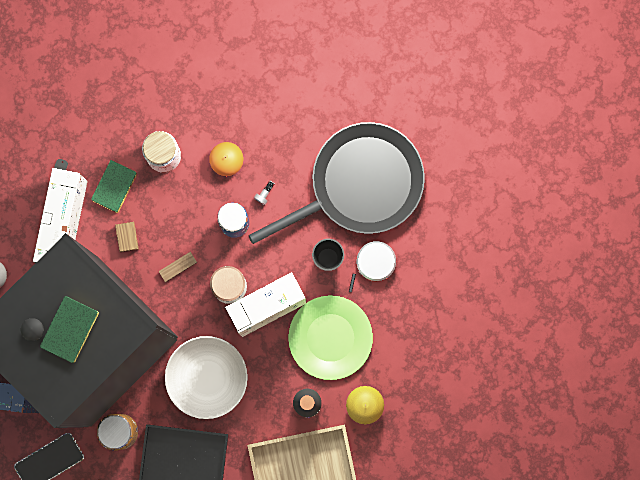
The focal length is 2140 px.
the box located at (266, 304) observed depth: 4.4 m
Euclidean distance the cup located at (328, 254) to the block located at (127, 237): 0.4 m
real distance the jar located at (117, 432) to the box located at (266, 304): 0.4 m
